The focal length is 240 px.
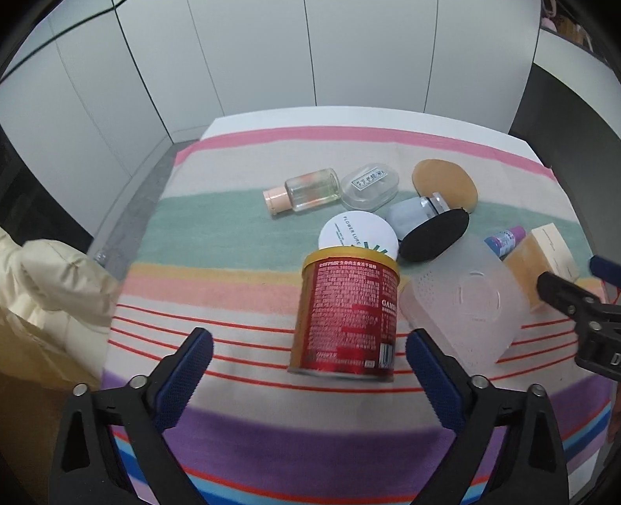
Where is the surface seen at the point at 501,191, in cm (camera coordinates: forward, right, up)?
(20.1, 21.4, 7.1)

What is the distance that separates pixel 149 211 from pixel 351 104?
101.4cm

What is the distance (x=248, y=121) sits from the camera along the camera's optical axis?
30.2 centimetres

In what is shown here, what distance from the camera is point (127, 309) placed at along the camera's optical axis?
16.8 centimetres

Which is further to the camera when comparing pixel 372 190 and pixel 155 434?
pixel 372 190

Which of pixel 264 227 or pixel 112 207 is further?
pixel 112 207

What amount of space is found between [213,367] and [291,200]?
0.453ft

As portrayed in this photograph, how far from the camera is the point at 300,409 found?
12.5cm

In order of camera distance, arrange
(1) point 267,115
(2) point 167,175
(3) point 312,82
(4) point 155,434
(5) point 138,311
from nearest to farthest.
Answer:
(4) point 155,434 → (5) point 138,311 → (1) point 267,115 → (3) point 312,82 → (2) point 167,175

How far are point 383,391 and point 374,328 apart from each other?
0.06 meters

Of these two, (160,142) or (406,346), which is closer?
(406,346)

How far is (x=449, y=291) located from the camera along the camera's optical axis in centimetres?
13.1

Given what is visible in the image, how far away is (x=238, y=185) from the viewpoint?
0.23 metres

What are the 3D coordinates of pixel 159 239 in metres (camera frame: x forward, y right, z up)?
(0.203, -0.149, 0.014)

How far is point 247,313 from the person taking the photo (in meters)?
0.16

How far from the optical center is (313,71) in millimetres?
777

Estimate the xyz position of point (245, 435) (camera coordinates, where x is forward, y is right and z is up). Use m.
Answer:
(0.116, -0.042, -0.116)

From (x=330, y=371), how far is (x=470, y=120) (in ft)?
3.81

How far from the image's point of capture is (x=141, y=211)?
0.92m

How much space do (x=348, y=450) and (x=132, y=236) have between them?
1.11 metres

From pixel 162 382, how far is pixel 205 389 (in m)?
0.09

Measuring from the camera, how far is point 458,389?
0.06 metres

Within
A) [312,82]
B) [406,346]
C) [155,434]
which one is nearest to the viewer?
[155,434]
